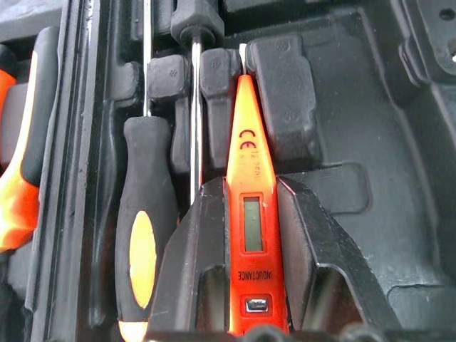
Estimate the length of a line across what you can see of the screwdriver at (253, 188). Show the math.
Real span ~ 1.5 cm
Edge pixels: (227, 190), (276, 187)
Span in the image = sqrt((276 - 227)**2 + (190 - 187)**2) = 49 px
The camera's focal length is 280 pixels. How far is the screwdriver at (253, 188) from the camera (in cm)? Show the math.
Depth = focal length * real span / span in the image = 280 * 1.5 / 49 = 8.6 cm
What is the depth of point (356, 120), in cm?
11.1
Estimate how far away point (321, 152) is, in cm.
11.0
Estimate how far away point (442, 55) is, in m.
0.09
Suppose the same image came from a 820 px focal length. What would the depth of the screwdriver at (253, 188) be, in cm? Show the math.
Depth = focal length * real span / span in the image = 820 * 1.5 / 49 = 25.1 cm
